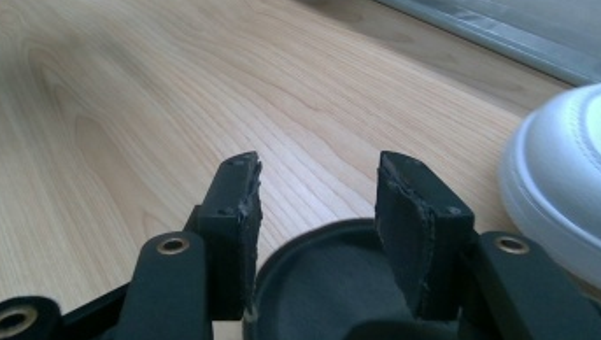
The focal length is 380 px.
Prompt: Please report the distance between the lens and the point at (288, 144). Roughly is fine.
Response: Roughly 25 centimetres

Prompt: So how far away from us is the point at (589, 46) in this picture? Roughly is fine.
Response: Roughly 25 centimetres

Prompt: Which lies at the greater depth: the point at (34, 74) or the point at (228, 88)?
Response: The point at (34, 74)

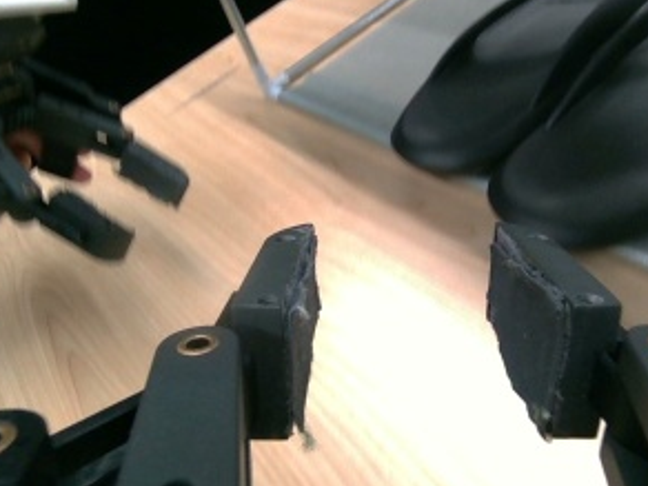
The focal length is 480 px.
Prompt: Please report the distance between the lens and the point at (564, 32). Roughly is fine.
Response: Roughly 33 centimetres

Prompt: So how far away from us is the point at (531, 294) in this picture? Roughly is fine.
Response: Roughly 8 centimetres

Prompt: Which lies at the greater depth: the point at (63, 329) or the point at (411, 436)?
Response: The point at (63, 329)

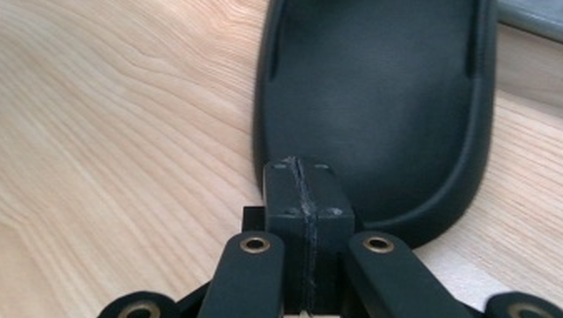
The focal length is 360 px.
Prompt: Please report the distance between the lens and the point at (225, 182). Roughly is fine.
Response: Roughly 17 centimetres

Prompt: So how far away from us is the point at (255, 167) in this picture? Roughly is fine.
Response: Roughly 16 centimetres

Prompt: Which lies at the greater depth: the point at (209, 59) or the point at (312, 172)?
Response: The point at (209, 59)

